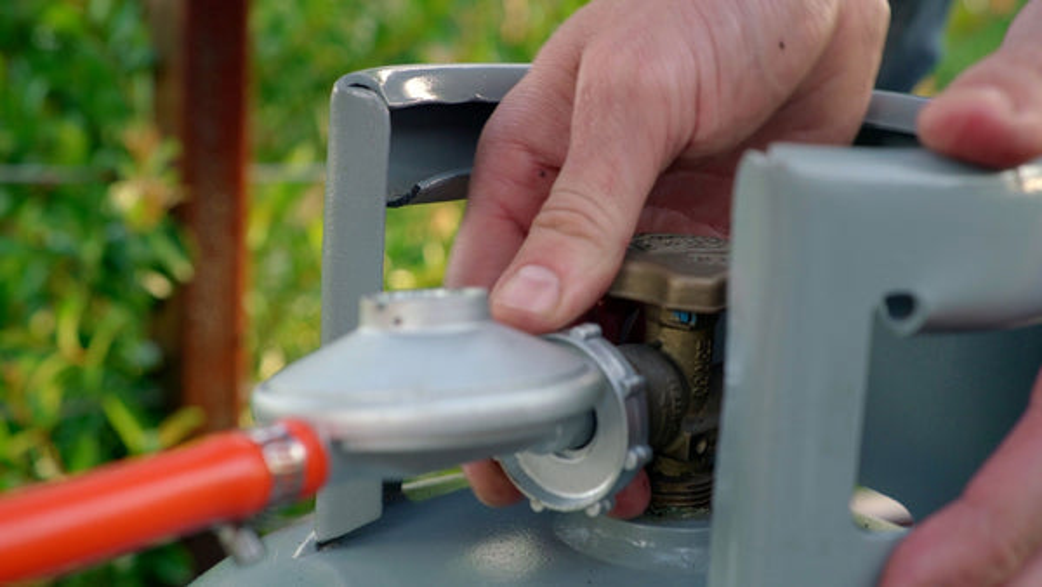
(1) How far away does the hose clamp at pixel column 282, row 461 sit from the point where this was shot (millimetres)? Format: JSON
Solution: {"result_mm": 420}
